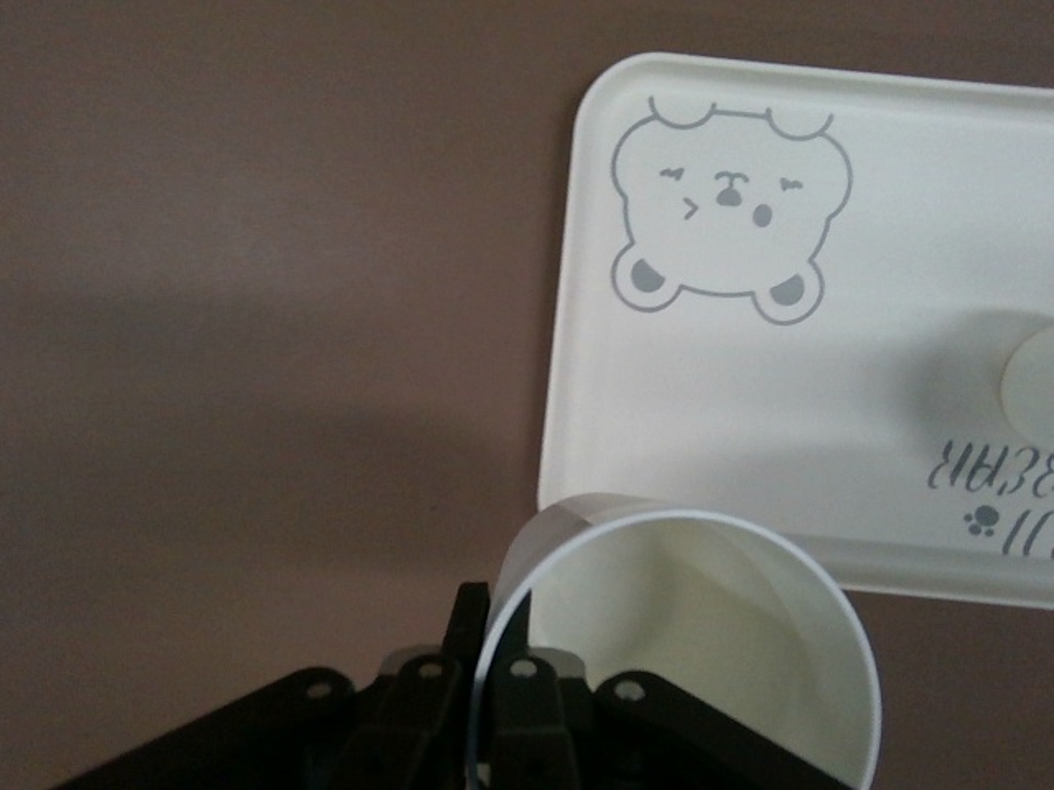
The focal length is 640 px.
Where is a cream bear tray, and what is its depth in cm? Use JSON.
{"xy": [807, 278], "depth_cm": 27.9}
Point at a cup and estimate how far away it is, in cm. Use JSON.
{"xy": [700, 599], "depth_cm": 19.6}
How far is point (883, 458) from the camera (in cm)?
29.0
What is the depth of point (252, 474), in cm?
30.1
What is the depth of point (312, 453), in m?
0.30
